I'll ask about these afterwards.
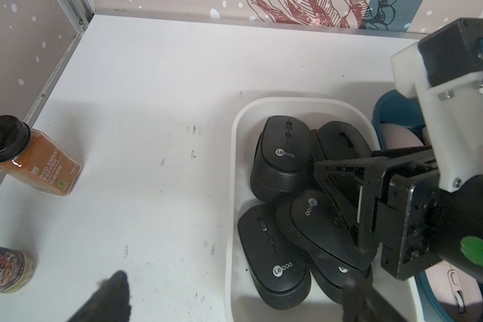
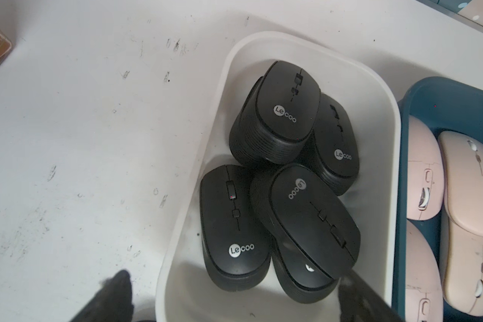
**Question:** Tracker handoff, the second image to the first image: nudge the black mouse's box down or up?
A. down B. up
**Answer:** A.

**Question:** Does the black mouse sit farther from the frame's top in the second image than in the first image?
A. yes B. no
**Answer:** B.

